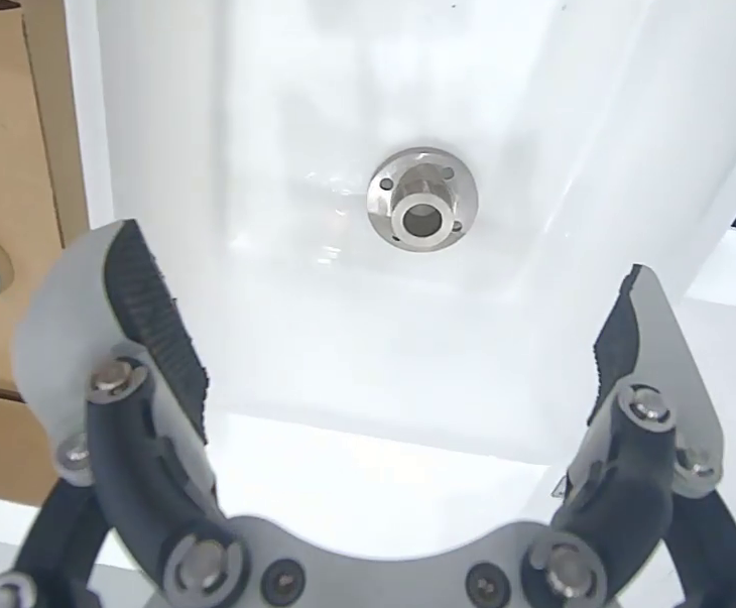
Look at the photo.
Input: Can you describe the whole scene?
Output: The camera looks down past two open gripper fingers with dark ridged pads into a glossy white container. A single silver flanged part with holes around its rim lies inside. Something brown that looks like cardboard is visible along the left edge.
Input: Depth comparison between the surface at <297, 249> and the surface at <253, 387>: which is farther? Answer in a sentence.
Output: From the camera's viewpoint, the farther of the surface at <297, 249> and the surface at <253, 387> is the surface at <253, 387>.
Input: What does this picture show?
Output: A round metal part with a flange and a hollow center sits in a white bin, seen between the open fingers of a gripper.
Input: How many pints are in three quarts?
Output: Six pints
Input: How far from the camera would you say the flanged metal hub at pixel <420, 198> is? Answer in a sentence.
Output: The flanged metal hub at pixel <420, 198> is at a depth of 21.9 cm.
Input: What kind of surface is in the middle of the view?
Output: A smooth, shiny white surface
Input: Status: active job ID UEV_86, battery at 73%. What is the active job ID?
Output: The active job ID is UEV_86.
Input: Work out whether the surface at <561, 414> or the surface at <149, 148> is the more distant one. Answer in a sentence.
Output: Looking at the surface at <561, 414> and the surface at <149, 148>, the one further back is the surface at <561, 414>.
